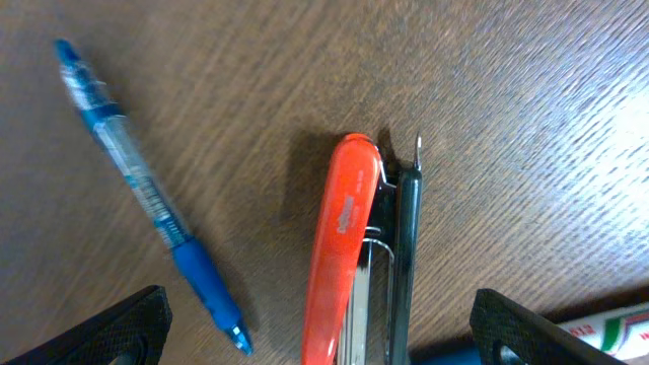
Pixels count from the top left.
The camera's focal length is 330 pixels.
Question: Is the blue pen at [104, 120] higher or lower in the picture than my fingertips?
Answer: higher

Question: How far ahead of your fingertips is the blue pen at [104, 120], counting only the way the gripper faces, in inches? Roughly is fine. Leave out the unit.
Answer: 2

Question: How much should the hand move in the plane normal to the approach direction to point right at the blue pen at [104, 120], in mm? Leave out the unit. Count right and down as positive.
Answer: (-83, -41)

